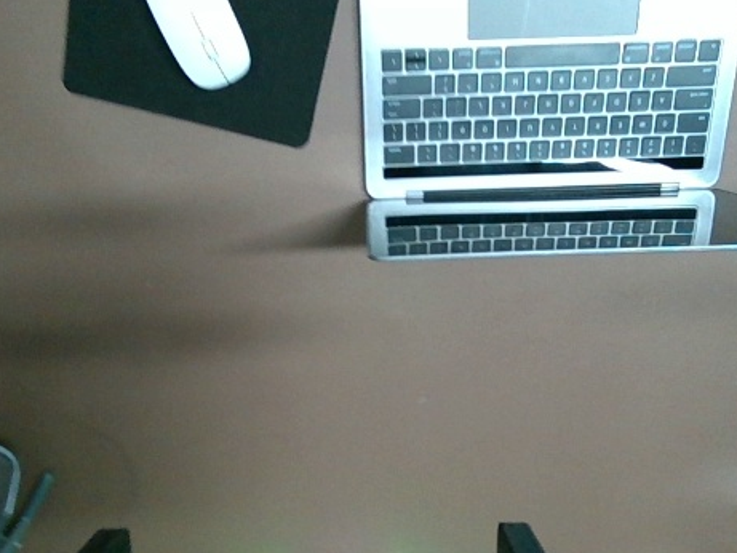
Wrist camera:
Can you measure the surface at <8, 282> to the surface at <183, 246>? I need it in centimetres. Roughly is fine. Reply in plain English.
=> The surface at <8, 282> and the surface at <183, 246> are 17 centimeters apart.
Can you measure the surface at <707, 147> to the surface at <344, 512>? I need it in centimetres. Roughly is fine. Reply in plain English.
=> The surface at <707, 147> and the surface at <344, 512> are 49 centimeters apart.
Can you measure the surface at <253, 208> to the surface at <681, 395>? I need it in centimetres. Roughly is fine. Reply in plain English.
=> The surface at <253, 208> and the surface at <681, 395> are 45 centimeters apart.
